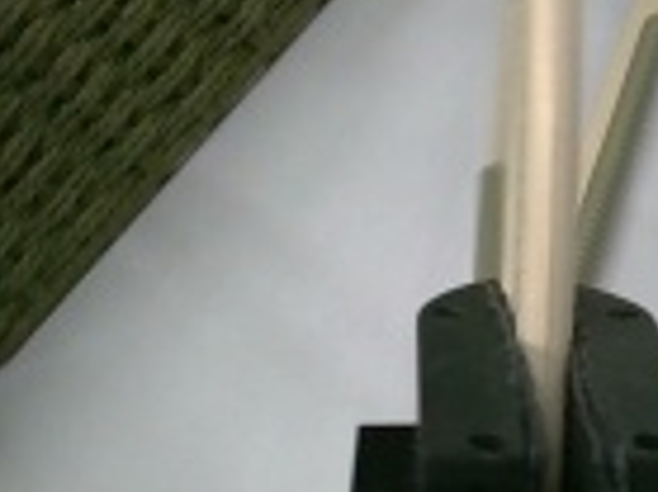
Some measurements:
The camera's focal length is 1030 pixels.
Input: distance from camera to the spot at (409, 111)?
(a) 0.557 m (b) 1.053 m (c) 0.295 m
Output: (c)
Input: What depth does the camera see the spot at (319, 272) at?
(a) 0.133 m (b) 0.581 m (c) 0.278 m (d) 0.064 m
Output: (c)
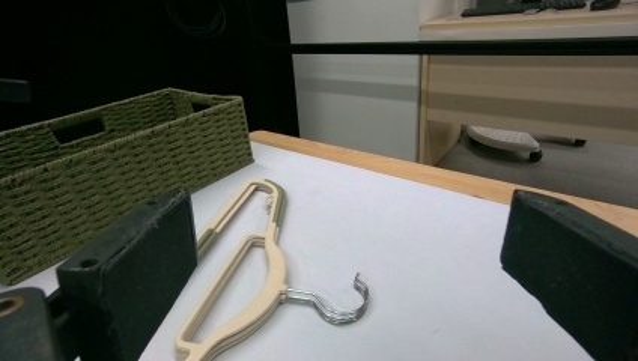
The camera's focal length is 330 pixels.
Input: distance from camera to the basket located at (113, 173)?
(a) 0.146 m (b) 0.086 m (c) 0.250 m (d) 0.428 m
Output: (d)
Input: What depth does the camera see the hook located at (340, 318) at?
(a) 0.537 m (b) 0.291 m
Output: (b)
